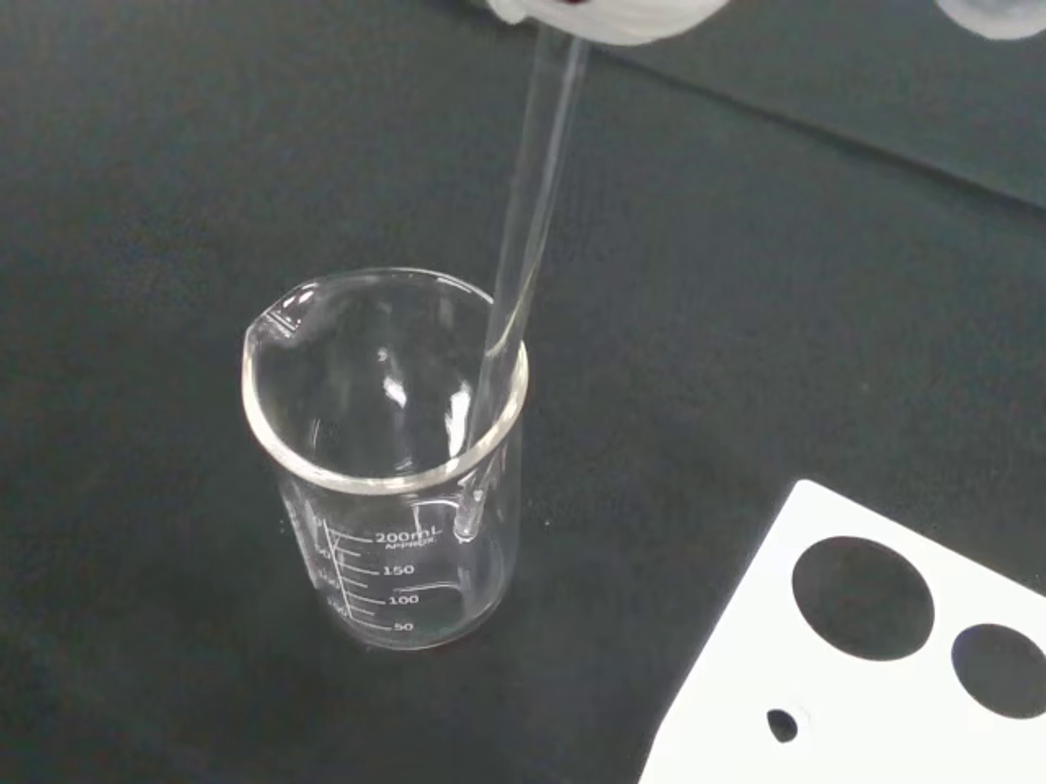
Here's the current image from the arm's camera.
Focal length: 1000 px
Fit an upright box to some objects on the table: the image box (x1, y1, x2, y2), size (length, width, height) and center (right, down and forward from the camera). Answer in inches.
glass beaker: [242, 270, 528, 648], [2.7, 2.4, 3.8], [-1.4, 1.0, 10.9] in

